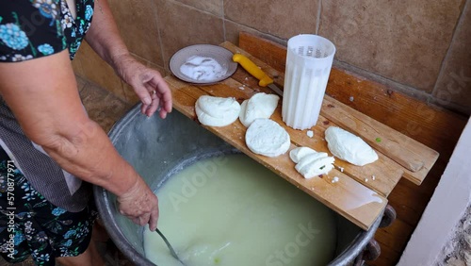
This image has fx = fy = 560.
need width of the slotted plastic container
Options: 0.3 m | 0.1 m | 0.2 m
0.1 m

Which one is physically bigger: the slotted plastic container, or the white cheese piece at <349, 146>?
Options: the white cheese piece | the slotted plastic container
the slotted plastic container

